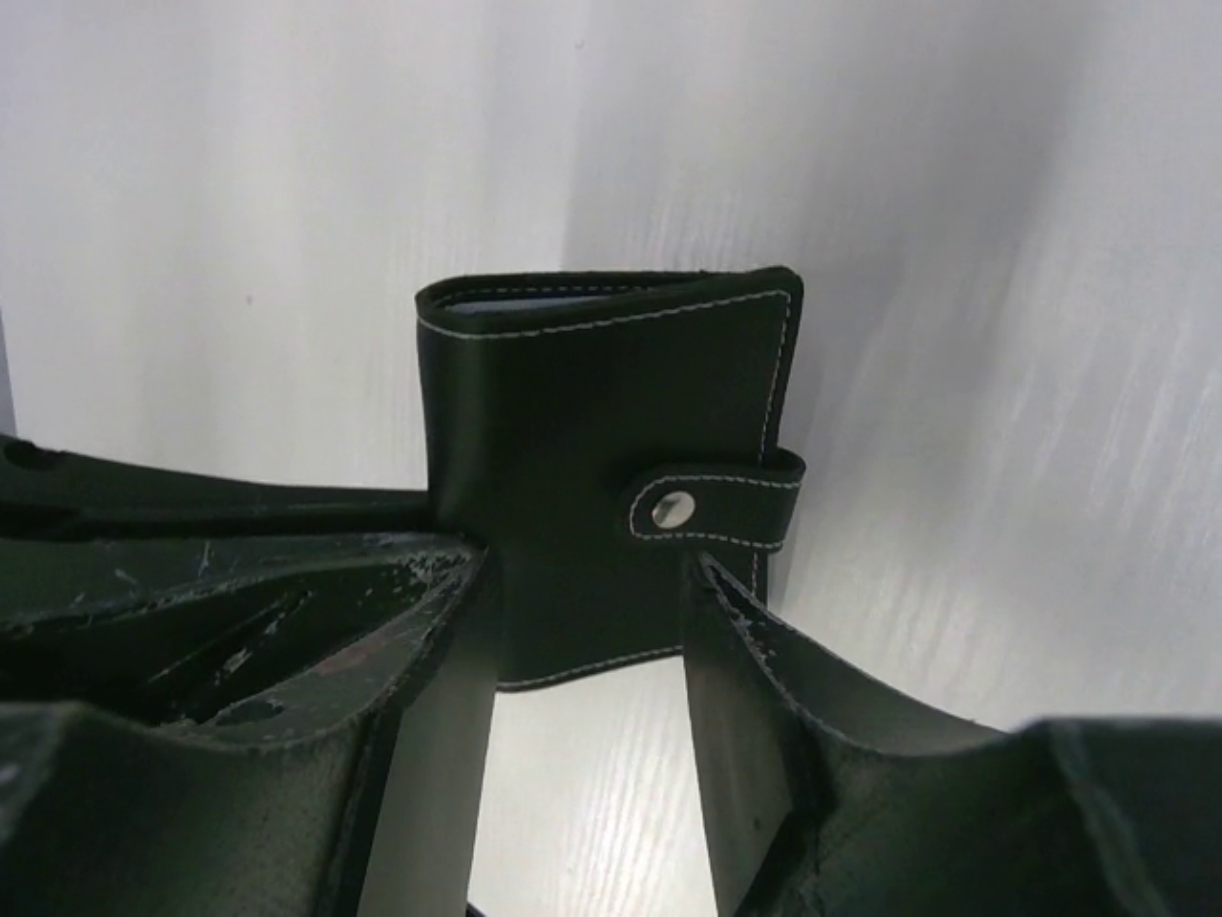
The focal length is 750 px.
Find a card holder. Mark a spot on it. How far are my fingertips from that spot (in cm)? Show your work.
Where the fingertips would meet: pixel (592, 566), depth ~ 14.9 cm
Card holder: pixel (575, 409), depth ~ 14.5 cm
Ahead = object depth - fingertip depth = 14.5 - 14.9 = -0.4 cm
Right of the fingertips ~ -0.3 cm
Down from the fingertips ~ -3.1 cm
Straight-line distance = sqrt(ahead**2 + right**2 + down**2) = sqrt((-0.4)**2 + (-0.3)**2 + (-3.1)**2) = 3.1 cm
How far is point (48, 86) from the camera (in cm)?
38.5
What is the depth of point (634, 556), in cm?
16.9
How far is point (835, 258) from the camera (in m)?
0.170
